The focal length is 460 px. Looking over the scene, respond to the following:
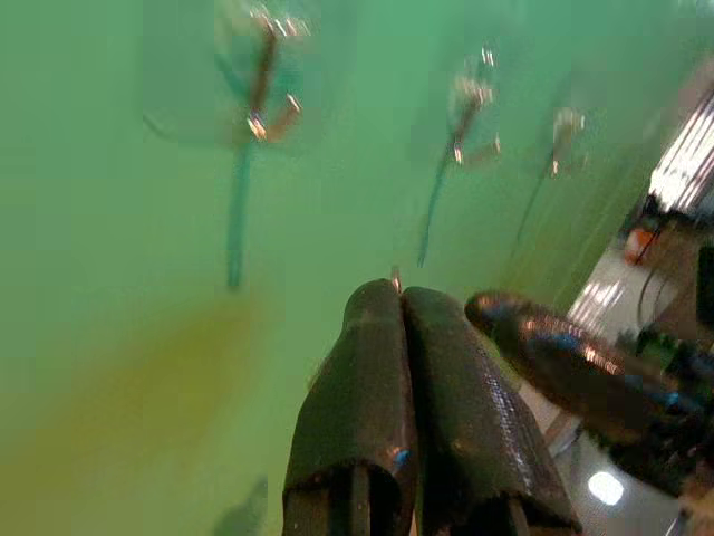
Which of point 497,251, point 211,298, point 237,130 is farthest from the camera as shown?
point 497,251

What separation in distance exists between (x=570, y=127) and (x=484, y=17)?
11.5cm

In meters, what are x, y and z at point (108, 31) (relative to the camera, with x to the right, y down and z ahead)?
(-0.045, -0.043, 0.080)

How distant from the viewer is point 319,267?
0.517 feet

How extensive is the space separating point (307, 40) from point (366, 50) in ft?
0.068

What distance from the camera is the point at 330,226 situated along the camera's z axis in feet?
0.496

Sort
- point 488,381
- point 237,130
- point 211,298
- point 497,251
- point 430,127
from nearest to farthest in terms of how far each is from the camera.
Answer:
point 488,381 < point 237,130 < point 211,298 < point 430,127 < point 497,251

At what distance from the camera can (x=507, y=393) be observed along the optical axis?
0.065 meters

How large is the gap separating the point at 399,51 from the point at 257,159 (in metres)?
0.054

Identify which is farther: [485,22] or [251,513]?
[251,513]

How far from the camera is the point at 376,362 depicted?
66 mm

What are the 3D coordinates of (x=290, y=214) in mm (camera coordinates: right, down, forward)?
(-21, -17, 137)

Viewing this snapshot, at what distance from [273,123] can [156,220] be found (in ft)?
0.124

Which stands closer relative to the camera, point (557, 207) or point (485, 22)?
point (485, 22)

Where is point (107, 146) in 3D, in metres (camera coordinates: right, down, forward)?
(-0.051, -0.025, 0.091)

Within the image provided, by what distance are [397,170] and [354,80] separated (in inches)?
1.63

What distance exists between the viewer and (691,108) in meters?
0.389

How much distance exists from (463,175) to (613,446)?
0.118 metres

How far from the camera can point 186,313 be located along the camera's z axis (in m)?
0.127

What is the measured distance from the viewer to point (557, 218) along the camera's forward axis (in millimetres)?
300

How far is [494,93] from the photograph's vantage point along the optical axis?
175mm

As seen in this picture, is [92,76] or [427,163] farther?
[427,163]

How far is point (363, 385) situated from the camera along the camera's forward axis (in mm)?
62
